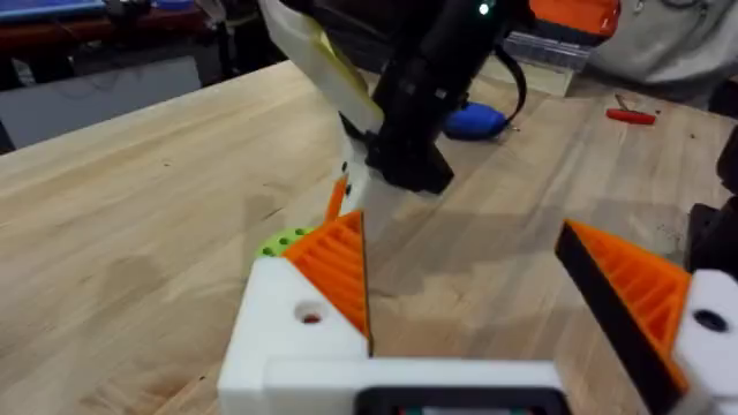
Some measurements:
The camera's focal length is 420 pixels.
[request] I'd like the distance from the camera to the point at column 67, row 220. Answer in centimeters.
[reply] Approx. 41.7 centimeters.
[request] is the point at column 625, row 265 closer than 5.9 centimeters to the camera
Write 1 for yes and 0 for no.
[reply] 0
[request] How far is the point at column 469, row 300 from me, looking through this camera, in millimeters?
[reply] Approx. 376 millimeters.
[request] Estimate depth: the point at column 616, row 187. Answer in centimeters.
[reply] Approx. 54.8 centimeters.
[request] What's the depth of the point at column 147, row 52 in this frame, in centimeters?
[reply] Approx. 148.9 centimeters.
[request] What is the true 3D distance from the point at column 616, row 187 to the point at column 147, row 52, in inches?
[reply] Approx. 60.8 inches.
